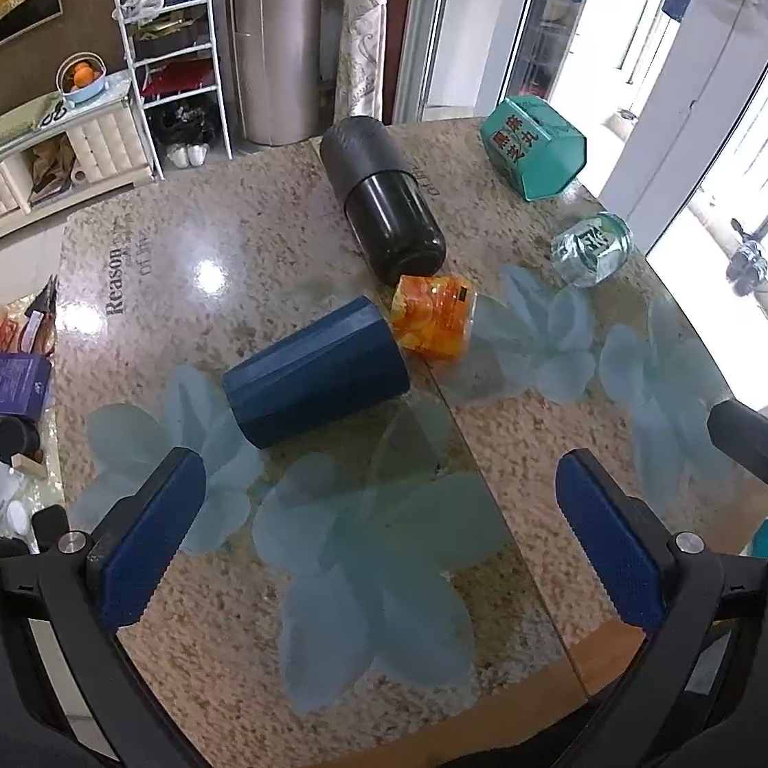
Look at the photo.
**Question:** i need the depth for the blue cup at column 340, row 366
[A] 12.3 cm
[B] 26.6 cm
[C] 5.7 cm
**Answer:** B

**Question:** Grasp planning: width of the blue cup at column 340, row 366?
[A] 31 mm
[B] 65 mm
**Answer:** B

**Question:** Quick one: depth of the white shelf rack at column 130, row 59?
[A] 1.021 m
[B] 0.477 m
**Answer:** A

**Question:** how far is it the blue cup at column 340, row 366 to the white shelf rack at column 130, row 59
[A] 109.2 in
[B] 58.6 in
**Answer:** B

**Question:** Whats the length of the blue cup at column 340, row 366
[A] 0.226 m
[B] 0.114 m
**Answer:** B

